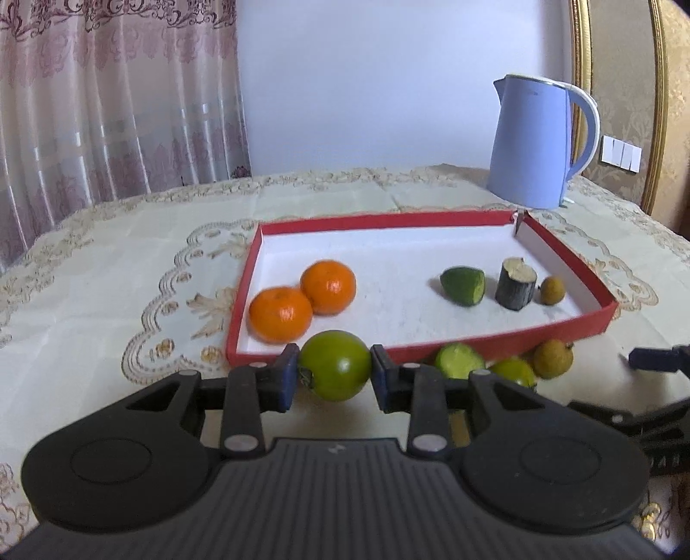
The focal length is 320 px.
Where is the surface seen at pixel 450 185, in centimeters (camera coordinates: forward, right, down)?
(54.6, 20.8, -15.9)

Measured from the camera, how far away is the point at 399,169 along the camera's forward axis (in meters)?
0.648

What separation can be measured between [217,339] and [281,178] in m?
0.420

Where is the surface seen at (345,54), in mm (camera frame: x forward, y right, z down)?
(955, 32, -781)

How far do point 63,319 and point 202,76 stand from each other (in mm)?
1080

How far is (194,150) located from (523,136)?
41.90 inches

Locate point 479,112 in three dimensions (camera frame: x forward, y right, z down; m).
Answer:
(0.955, 0.506, -0.570)

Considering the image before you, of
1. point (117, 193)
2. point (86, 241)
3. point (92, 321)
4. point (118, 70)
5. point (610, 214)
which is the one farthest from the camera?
point (117, 193)

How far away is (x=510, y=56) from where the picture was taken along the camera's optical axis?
2.547ft

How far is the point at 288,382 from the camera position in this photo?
10.8cm

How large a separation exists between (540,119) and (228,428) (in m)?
0.575

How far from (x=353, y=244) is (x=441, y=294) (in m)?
0.114

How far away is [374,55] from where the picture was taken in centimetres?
93.4

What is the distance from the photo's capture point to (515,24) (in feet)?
2.274

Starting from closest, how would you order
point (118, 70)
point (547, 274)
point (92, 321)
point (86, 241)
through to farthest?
1. point (92, 321)
2. point (547, 274)
3. point (86, 241)
4. point (118, 70)

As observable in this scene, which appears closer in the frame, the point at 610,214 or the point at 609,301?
the point at 609,301

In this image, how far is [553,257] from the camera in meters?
0.295

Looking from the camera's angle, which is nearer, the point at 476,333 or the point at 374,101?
the point at 476,333

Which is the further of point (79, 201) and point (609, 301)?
point (79, 201)

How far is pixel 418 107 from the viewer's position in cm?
100.7

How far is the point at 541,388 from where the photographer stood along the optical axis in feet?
0.593

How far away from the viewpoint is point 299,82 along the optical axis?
1.053 metres

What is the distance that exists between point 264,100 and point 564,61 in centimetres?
112.2
